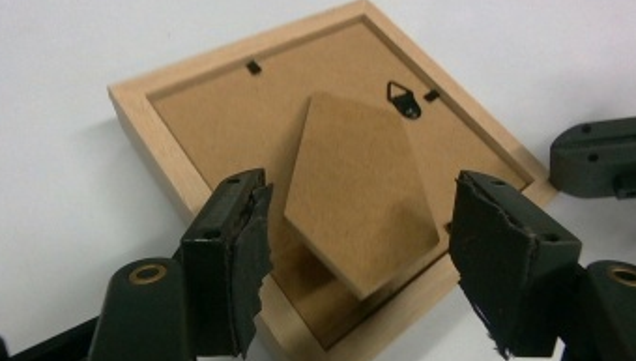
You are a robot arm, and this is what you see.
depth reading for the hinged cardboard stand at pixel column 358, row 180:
0.12 m
